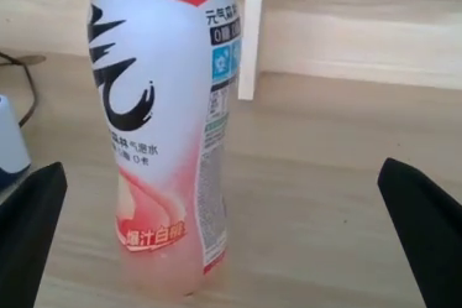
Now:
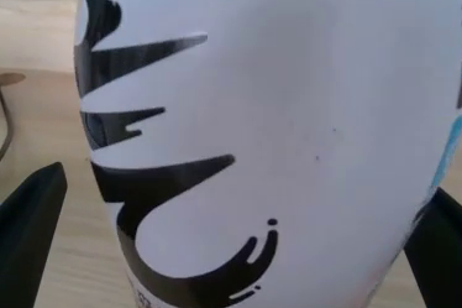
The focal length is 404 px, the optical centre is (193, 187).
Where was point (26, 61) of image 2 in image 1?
[47, 46]
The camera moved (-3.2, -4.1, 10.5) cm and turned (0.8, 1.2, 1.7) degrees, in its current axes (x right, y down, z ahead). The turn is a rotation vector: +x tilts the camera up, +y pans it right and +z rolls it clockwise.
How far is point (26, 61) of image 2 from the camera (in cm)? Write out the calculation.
In image 1: (47, 46)
Lens distortion: small
With the camera's turn undone = (47, 46) rotated by (-0.8, -1.2, -1.7) degrees = (34, 56)
Parallax in x = 34 - 26 = 8 px, too small to triangulate
Depth by eye ≈ 51.7 cm
